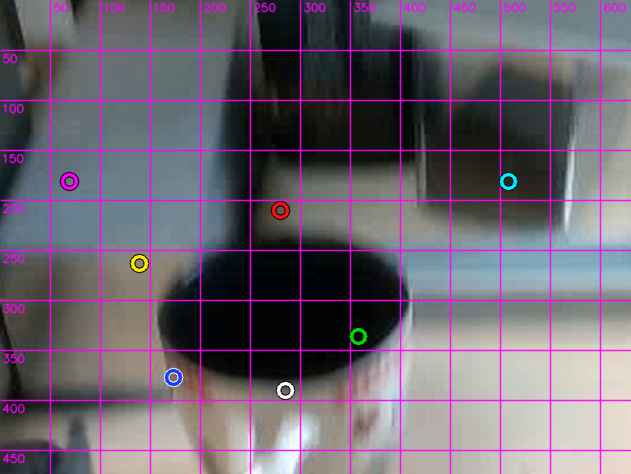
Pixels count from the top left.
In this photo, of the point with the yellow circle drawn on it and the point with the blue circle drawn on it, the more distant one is the point with the yellow circle drawn on it.
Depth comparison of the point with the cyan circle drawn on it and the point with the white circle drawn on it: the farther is the point with the cyan circle drawn on it.
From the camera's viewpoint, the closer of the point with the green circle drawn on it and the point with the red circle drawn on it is the point with the green circle drawn on it.
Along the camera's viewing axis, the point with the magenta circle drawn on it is 54.4 centimeters out.
